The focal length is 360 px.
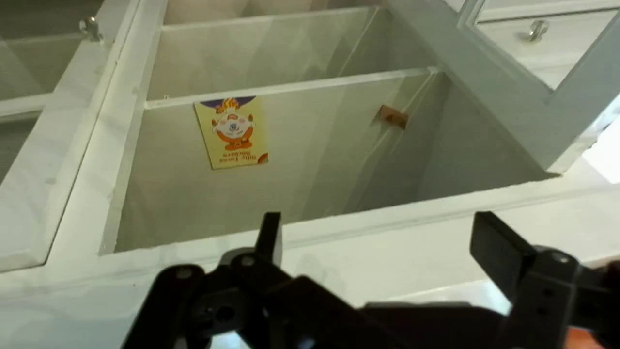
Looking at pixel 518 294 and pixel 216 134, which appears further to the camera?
pixel 216 134

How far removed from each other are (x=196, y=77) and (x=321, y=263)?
2.106 ft

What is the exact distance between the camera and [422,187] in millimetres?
805

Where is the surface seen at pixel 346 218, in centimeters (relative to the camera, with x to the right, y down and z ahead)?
(3.3, 4.1, 34.8)

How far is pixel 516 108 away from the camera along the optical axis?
1.366 ft

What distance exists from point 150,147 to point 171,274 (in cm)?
54.1

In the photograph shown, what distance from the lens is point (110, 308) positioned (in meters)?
0.272

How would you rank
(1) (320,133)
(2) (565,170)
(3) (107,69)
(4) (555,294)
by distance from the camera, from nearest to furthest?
(4) (555,294)
(2) (565,170)
(3) (107,69)
(1) (320,133)

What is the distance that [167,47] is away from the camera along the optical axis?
740mm

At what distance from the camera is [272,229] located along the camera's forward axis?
0.140 meters

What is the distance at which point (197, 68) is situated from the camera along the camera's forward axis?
0.784 m

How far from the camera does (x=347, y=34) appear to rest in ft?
2.589

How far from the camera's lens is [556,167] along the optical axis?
1.244ft

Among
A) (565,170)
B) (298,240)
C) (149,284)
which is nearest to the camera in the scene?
(149,284)

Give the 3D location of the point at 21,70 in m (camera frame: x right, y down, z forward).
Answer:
(-0.556, -0.203, 0.680)

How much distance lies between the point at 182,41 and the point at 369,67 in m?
0.426

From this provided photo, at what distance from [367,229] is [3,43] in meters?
0.750

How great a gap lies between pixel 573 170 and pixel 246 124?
452mm

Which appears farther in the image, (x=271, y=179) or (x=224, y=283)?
(x=271, y=179)

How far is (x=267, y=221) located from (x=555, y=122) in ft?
1.158

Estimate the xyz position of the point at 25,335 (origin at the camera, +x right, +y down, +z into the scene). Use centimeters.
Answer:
(-21.0, 11.6, 26.0)

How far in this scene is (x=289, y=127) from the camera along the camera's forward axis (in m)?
0.619

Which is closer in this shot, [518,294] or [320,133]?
[518,294]
